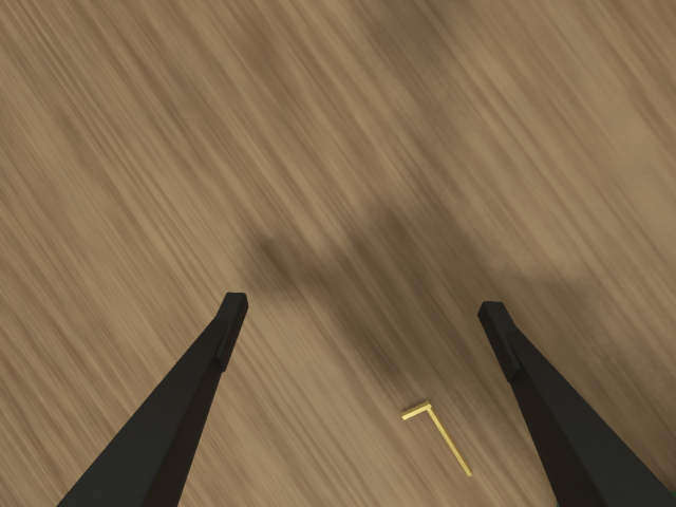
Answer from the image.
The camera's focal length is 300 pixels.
* **the point at (x=47, y=146) z-depth:** 8.0 in.
* **distance from camera to the hex key at pixel (x=442, y=430):** 6.6 in.
* **dist the hex key at pixel (x=442, y=430) to the point at (x=599, y=60):** 7.8 in.
* **the point at (x=445, y=437) depth value:** 6.6 in.
* **more distant of the point at (x=40, y=194) / the point at (x=588, y=134):** The point at (x=40, y=194).
* **distance camera to the point at (x=158, y=319):** 7.8 in.
